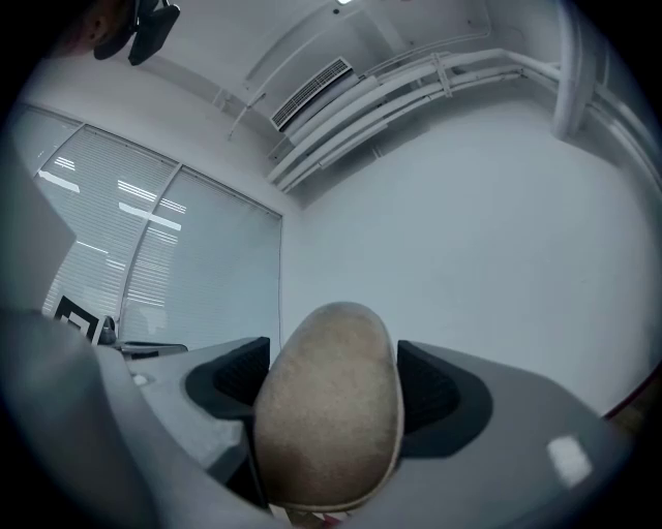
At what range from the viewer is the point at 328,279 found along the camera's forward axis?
128.4 centimetres

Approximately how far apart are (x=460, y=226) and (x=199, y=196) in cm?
177.2

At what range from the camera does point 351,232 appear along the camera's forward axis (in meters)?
1.264

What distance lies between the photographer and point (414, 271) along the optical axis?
35.16 inches

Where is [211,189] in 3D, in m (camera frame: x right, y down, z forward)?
(-0.952, -0.579, 0.983)

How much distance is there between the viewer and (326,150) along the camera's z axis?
4.121 feet

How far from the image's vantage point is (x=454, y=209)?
81.1 centimetres

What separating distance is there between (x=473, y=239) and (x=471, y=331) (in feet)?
1.669

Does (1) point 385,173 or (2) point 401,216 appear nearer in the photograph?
(2) point 401,216

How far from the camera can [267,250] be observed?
128.4 centimetres

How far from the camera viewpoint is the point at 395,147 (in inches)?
47.46

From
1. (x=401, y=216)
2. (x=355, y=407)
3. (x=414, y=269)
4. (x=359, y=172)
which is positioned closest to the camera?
(x=355, y=407)

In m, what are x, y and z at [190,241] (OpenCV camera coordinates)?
(-0.913, -0.140, 0.800)

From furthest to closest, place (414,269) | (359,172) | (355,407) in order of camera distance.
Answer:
(359,172) > (414,269) > (355,407)

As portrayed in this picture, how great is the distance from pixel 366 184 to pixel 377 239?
565 millimetres

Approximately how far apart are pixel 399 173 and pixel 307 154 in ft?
2.937

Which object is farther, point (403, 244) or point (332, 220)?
point (332, 220)

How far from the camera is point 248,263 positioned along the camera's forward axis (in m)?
1.109

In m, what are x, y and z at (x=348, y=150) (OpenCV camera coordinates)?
(0.149, -1.085, 1.309)

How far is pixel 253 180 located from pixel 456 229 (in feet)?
5.634

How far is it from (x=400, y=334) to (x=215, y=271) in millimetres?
1237

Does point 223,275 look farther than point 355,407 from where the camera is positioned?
Yes

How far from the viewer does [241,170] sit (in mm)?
1226
